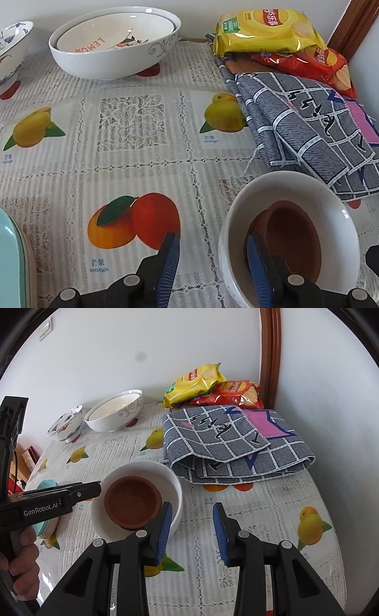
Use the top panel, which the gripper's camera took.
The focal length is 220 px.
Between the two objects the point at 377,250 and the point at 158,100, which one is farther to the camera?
the point at 158,100

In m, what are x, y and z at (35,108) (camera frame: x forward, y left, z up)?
(0.246, 0.216, 0.070)

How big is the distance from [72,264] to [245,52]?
405mm

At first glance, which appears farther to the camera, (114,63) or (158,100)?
(158,100)

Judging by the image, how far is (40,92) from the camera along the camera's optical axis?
0.269 metres

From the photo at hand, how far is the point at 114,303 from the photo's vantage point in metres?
0.060

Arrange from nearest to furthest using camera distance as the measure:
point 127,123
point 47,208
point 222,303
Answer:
1. point 222,303
2. point 47,208
3. point 127,123

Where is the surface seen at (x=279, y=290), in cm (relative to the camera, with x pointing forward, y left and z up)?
(6.3, -3.2, -4.8)

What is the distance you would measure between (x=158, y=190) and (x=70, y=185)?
0.294ft

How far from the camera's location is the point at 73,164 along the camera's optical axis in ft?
0.681

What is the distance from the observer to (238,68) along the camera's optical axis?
0.335 metres

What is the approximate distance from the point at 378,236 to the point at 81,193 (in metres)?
0.366

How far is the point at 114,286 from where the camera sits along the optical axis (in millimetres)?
69

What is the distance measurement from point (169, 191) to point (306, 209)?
0.417 ft

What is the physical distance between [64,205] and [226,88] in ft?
0.860

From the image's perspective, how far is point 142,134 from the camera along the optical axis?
24.1cm

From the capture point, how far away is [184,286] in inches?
6.12

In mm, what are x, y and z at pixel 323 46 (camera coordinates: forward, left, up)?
(281, -210, 187)

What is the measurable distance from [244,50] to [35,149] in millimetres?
332

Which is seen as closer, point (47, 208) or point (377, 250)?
point (377, 250)

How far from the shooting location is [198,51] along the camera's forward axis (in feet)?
1.231

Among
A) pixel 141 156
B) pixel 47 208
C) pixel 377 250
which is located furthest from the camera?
pixel 141 156

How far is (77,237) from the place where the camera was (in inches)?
6.52
